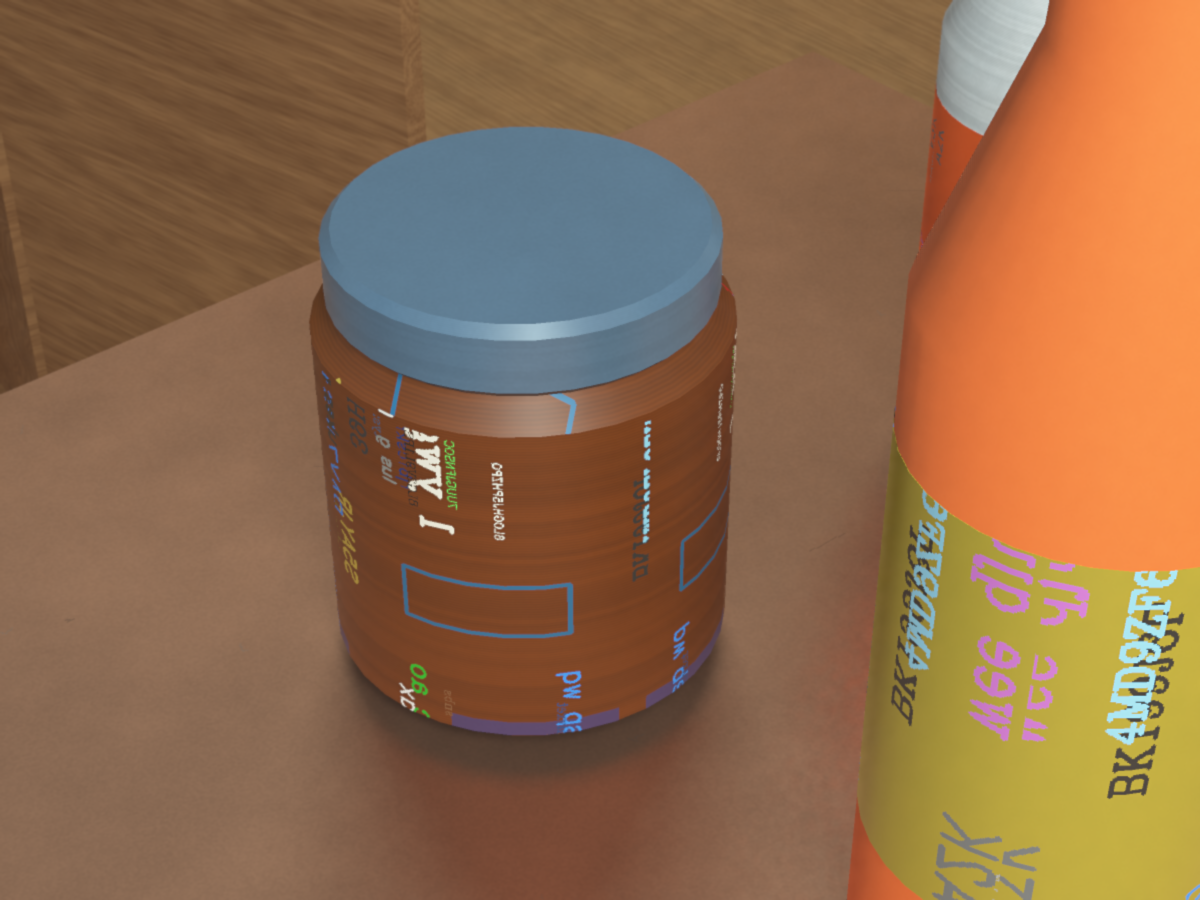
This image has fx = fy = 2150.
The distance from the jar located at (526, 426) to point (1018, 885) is 11.4 centimeters.
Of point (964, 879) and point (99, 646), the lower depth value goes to point (964, 879).
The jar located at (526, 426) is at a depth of 37.2 centimeters.
